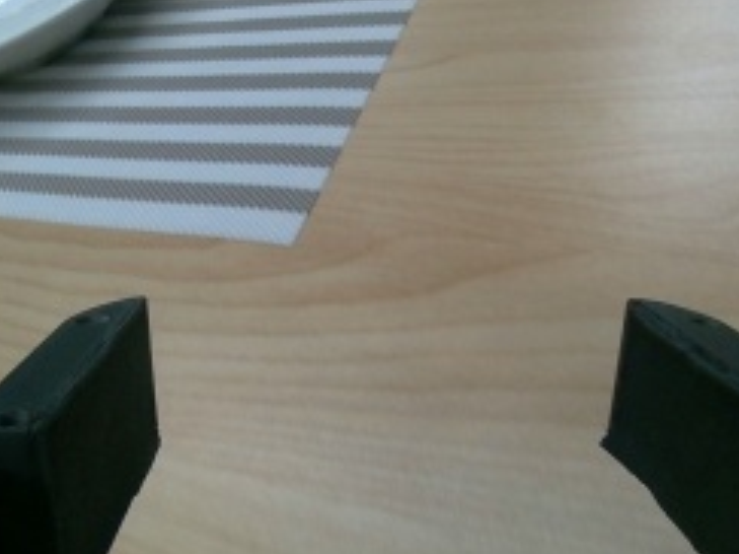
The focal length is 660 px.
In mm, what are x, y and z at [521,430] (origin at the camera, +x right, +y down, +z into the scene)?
(36, 37, 160)

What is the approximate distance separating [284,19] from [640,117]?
17.4cm

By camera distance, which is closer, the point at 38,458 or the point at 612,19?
the point at 38,458

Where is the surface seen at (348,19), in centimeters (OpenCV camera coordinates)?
(-1.0, -11.6, 30.1)

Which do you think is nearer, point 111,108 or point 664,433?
point 664,433

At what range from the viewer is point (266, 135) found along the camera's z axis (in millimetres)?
258

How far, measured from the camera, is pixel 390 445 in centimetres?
16.4

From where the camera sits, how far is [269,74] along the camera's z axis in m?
0.286

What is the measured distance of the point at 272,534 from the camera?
0.511 feet

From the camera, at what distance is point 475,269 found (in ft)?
0.639

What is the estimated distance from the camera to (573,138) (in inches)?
8.65

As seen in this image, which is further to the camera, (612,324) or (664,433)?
(612,324)

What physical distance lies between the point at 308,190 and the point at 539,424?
11.6 centimetres

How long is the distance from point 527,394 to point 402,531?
4.6 cm

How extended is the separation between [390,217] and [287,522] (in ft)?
0.332

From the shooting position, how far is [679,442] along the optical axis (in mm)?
82

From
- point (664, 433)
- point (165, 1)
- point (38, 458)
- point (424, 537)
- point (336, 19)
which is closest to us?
point (38, 458)

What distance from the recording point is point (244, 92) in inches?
11.07

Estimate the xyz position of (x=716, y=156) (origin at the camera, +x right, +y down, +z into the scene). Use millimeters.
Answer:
(102, -35, 202)

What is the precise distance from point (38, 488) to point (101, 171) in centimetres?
22.9

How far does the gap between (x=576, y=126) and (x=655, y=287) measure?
0.070m

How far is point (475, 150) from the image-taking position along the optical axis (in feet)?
0.744

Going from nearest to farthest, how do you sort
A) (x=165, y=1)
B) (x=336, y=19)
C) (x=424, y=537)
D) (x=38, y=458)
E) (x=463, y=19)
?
(x=38, y=458), (x=424, y=537), (x=463, y=19), (x=336, y=19), (x=165, y=1)
